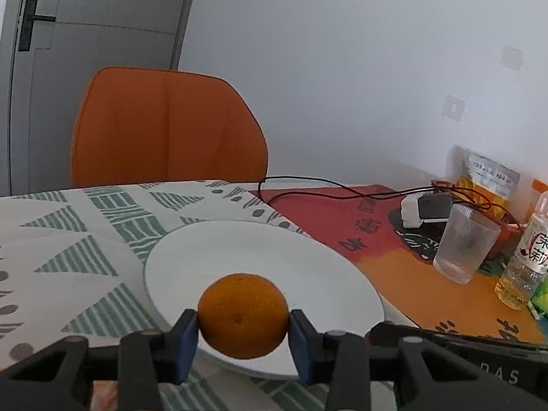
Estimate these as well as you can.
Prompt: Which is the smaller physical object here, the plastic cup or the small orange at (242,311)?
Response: The small orange.

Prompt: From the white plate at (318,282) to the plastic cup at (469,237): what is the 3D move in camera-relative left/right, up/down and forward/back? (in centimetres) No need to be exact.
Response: Right by 25 cm; up by 4 cm; forward by 9 cm.

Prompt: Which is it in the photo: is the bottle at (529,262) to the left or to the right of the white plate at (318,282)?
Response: Right.

